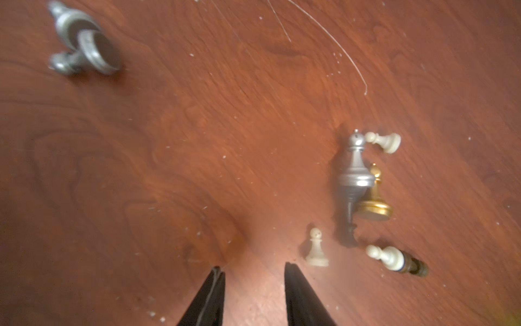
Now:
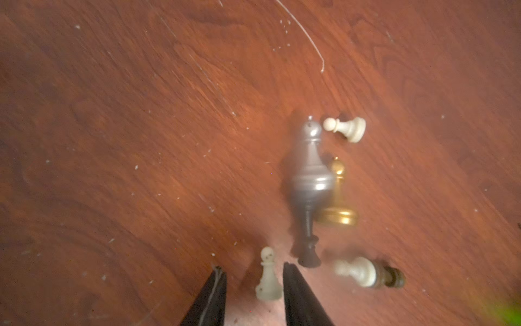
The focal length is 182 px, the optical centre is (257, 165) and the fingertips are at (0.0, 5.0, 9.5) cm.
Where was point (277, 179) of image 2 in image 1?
[324, 176]
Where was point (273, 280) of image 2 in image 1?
[318, 254]
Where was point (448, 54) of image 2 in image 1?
[476, 84]
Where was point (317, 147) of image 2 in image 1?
[360, 153]
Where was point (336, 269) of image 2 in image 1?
[369, 252]
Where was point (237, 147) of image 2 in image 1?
[295, 149]
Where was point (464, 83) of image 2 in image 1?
[492, 110]
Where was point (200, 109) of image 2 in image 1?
[271, 118]
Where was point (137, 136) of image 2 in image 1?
[226, 135]
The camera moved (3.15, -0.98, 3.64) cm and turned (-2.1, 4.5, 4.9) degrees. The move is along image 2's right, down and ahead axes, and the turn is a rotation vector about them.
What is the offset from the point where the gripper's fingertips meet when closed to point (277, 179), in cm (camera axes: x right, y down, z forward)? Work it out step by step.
In image 1: (324, 176)
Lens distortion: small
Without the rotation = (324, 176) rotated by (2.1, -4.5, -4.9) degrees = (309, 164)
Disparity in x = 309 - 277 = 32 px
Pixels from centre = 309 - 257 = 52 px
Depth = (focal length × move right - pixels from centre × move ahead) / disparity = (182 × 3.15 - 52 × 3.64) / 32 = (573.3 - 189.28) / 32 = 384.02 / 32 = 12.0 cm
Right of the camera = (x - centre x) × depth / focal length = (277 - 257) × 12.0 / 182 = 1.3 cm
Down from the camera = (y - centre y) × depth / focal length = (179 - 165) × 12.0 / 182 = 0.9 cm
From the fingertips = (right, down, depth) - fingertips = (1.3, 0.9, 12.0) - (0.0, 5.0, 9.5) = (1.3, -4.1, 2.5) cm
Is that point where the fingertips would close? no
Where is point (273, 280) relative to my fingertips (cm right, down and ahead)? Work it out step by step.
In image 1: (318, 254)
Lens distortion: small
Without the rotation = (318, 254) rotated by (2.1, -4.5, -4.9) degrees = (308, 239)
Disparity in y = 239 - 280 = -41 px
Pixels from centre = 239 - 165 = 74 px
Depth = (focal length × move down - pixels from centre × move ahead) / disparity = (182 × (-0.98) - 74 × 3.64) / (-41) = (-178.36 - 269.36) / (-41) = -447.72 / (-41) = 10.9 cm
Right of the camera ≈ 1.0 cm
Down from the camera ≈ 6.4 cm
From the fingertips = (right, down, depth) - fingertips = (1.0, 6.4, 10.9) - (0.0, 5.0, 9.5) = (1.0, 1.4, 1.4) cm
Is that point where the fingertips would close? no
